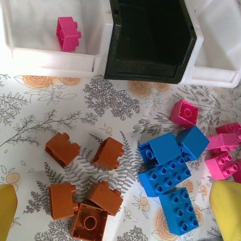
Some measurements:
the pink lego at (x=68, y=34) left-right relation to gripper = Left
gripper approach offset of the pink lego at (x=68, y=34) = 20.5 cm
